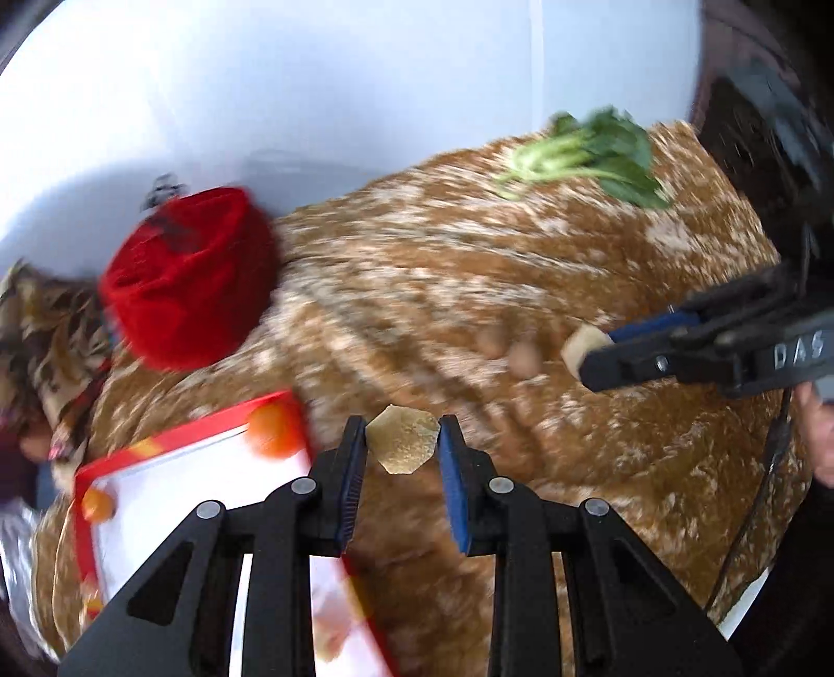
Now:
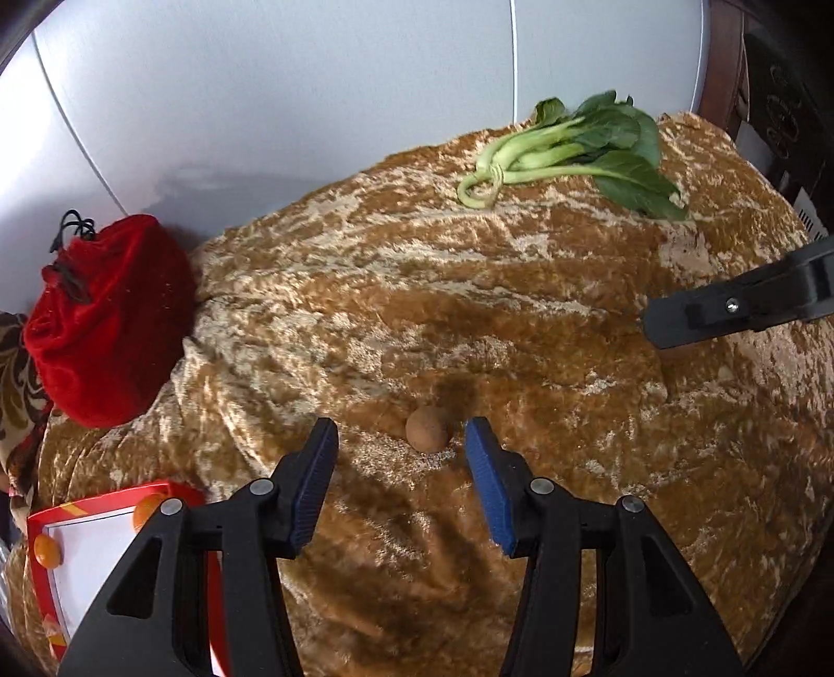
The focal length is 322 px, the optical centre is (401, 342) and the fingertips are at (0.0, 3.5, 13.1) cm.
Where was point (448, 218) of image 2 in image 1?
[489, 205]
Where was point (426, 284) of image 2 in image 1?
[482, 249]
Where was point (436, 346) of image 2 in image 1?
[492, 289]
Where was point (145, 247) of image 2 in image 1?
[244, 212]
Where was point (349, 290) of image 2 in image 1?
[428, 251]
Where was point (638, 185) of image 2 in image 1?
[632, 184]
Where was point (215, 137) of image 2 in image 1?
[296, 129]
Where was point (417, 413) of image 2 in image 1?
[484, 333]
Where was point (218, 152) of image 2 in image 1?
[297, 141]
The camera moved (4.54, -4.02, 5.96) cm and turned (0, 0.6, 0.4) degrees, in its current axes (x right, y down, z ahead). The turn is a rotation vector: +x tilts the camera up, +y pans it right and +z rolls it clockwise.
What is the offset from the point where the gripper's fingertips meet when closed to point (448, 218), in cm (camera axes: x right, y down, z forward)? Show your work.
Same point in image 1: (489, 205)
Lens distortion: too large to triangulate
Depth ~ 20.5 cm
Right of the camera ~ 3.2 cm
Down from the camera ~ -8.4 cm
From the fingertips = (right, down, depth) - fingertips = (3.2, -8.4, 20.5) - (0.0, 3.5, 13.1) = (3.2, -11.9, 7.4) cm
Between the fingers? no
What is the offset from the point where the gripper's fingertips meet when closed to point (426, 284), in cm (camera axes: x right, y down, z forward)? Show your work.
Same point in image 1: (482, 249)
Lens distortion: too large to triangulate
Depth ~ 17.6 cm
Right of the camera = (x - centre x) * depth / focal length = (426 - 401) * 17.6 / 322 = 1.4 cm
Down from the camera = (y - centre y) * depth / focal length = (284 - 342) * 17.6 / 322 = -3.2 cm
From the fingertips = (right, down, depth) - fingertips = (1.4, -3.2, 17.6) - (0.0, 3.5, 13.1) = (1.4, -6.7, 4.5) cm
Between the fingers? no
